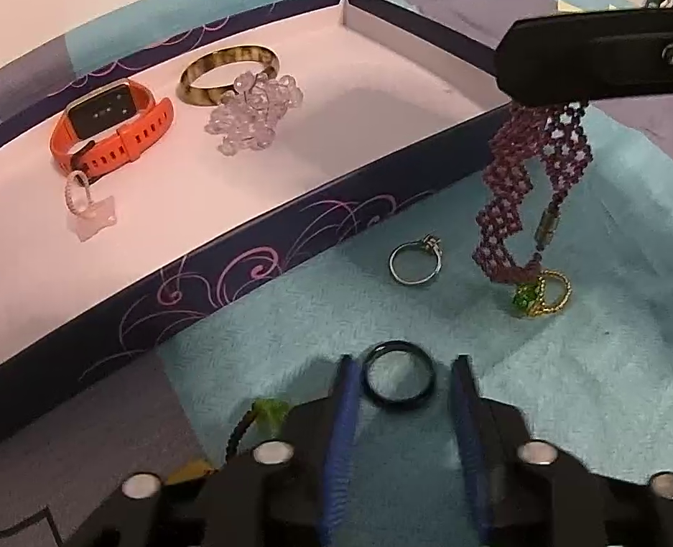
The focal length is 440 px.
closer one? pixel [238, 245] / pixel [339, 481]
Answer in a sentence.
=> Of pixel [238, 245] and pixel [339, 481], the shallower in depth is pixel [339, 481].
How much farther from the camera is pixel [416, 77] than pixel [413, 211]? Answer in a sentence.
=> From the viewpoint, pixel [416, 77] is farther than pixel [413, 211] by approximately 65mm.
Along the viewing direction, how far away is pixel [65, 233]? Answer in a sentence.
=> The camera sees pixel [65, 233] at a depth of 177mm.
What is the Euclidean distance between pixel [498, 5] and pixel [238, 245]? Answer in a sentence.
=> Pixel [238, 245] lies at a distance from pixel [498, 5] of about 324mm.
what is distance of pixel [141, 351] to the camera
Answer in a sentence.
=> Pixel [141, 351] sits 138mm from the camera.
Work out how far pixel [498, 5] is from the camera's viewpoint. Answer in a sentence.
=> From the viewpoint of this photo, pixel [498, 5] is 306mm away.
